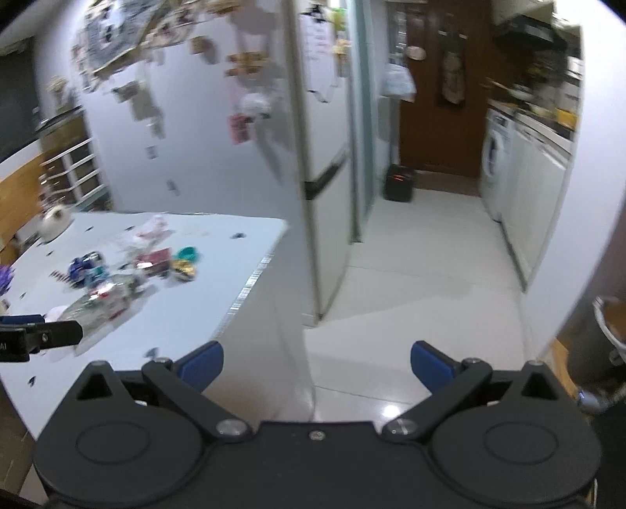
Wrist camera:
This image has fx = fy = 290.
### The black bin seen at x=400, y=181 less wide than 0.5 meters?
yes

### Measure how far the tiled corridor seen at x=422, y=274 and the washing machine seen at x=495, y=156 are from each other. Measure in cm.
Straight line: 119.8 centimeters.

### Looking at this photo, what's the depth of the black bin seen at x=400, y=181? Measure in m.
About 2.215 meters from the camera.

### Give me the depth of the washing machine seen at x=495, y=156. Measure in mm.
Depth: 1817 millimeters.

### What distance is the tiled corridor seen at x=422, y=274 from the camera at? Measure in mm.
Maybe 1616 millimeters.

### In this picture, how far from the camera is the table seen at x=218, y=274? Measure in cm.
Roughly 54.8 centimeters.

